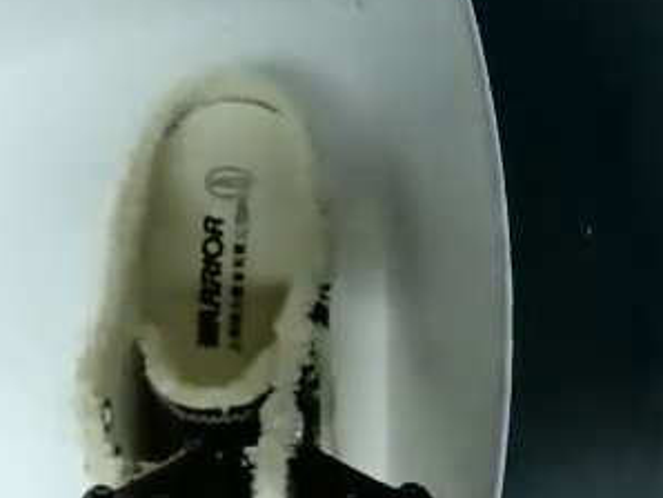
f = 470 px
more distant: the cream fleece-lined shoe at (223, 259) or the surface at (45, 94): surface at (45, 94)
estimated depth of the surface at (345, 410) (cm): 19.7
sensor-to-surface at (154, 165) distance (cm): 15.3
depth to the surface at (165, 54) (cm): 20.7
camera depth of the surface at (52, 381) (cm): 19.8
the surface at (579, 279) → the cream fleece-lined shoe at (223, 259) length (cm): 16.6
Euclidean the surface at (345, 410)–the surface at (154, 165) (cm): 12.8
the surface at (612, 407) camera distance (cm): 20.3
